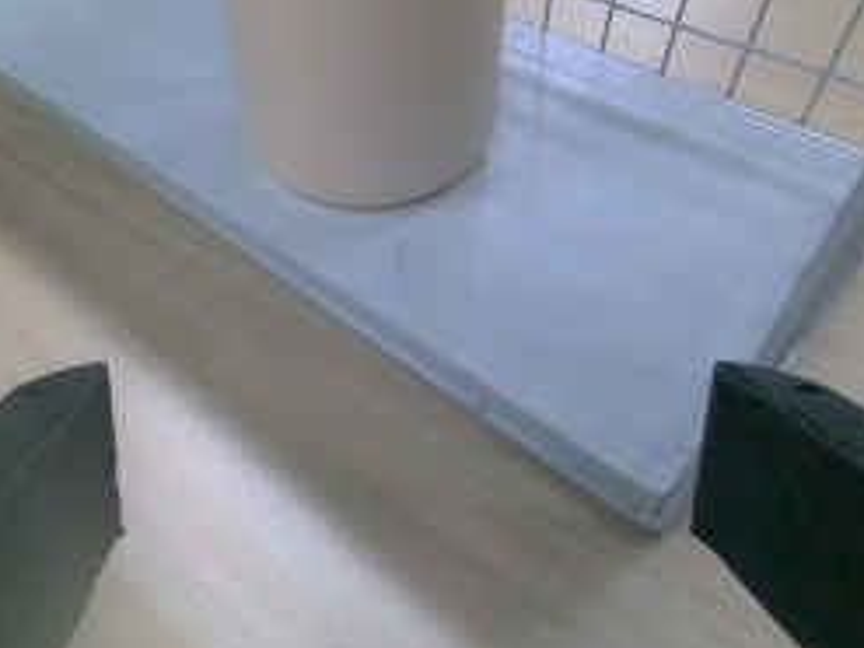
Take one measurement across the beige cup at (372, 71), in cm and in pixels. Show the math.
Physical size ≈ 7.7 cm
Opposite edges: (236, 71), (498, 71)
Size in pixels = 498 - 236 = 262 px
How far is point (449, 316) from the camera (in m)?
0.21
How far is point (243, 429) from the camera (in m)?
0.21
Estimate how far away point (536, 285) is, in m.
0.22
